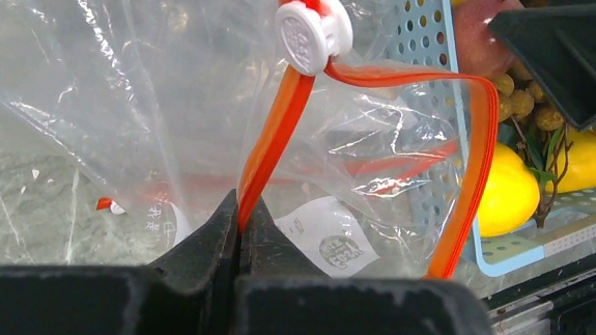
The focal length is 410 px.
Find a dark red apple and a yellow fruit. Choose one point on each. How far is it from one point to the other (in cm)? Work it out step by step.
Dark red apple: pixel (484, 56), depth ≈ 26.6 cm
Yellow fruit: pixel (511, 195), depth ≈ 29.8 cm
Offset across the image ≈ 10.2 cm
Depth offset = 29.8 − 26.6 = 3.2 cm
Distance = √(offset across the image² + depth offset²) = √(10.2² + 3.2²) = 10.7 cm
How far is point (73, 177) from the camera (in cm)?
27.7
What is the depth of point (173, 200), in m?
0.298
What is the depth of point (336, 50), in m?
0.083
